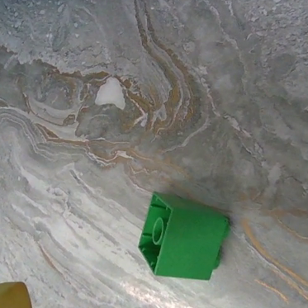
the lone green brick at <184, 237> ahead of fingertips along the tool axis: 0.048 meters
